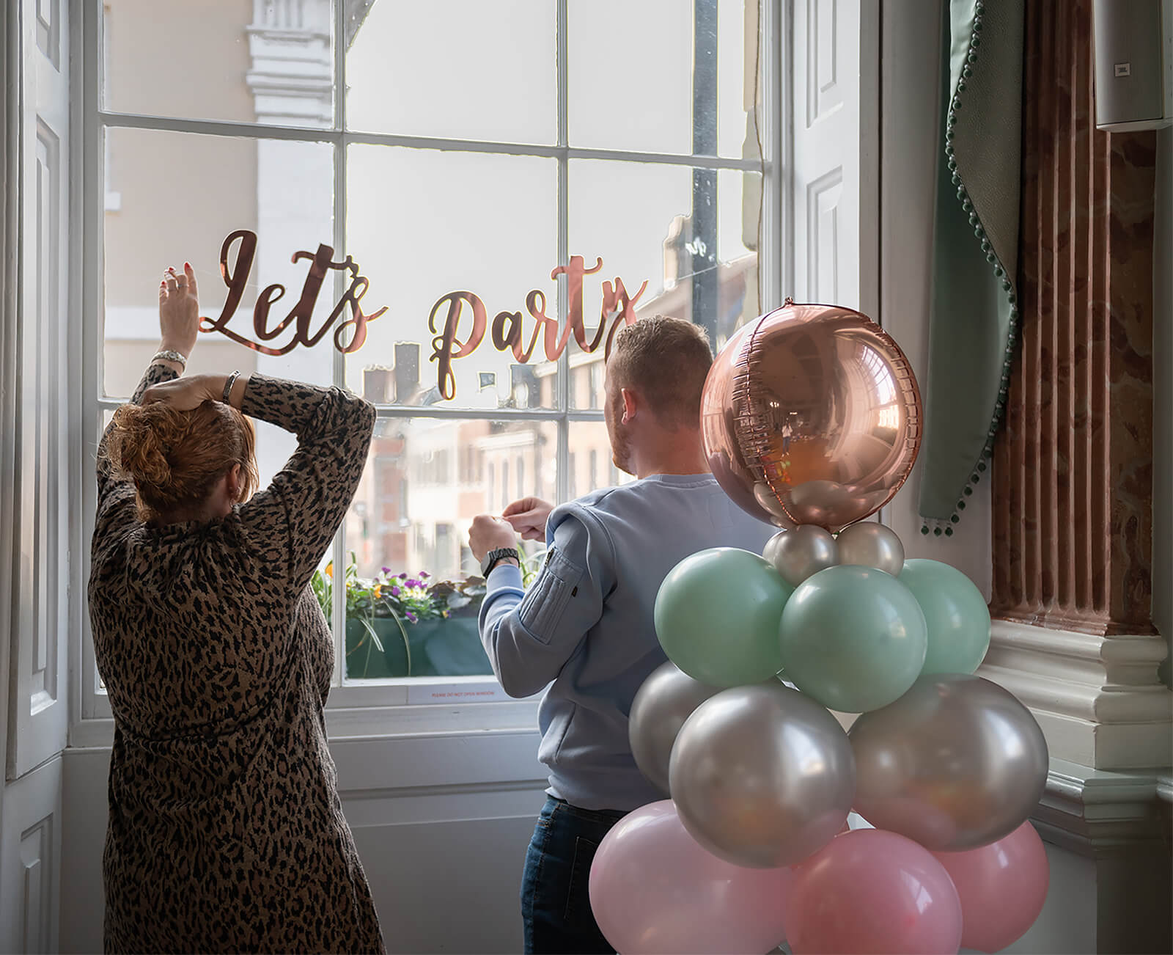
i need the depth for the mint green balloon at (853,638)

~2.29 meters

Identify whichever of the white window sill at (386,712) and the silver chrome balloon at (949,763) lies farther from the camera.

the white window sill

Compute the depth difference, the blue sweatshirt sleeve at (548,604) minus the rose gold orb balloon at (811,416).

~0.37 meters

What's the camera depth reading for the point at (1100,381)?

~2.99 meters

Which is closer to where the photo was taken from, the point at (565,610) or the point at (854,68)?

the point at (565,610)

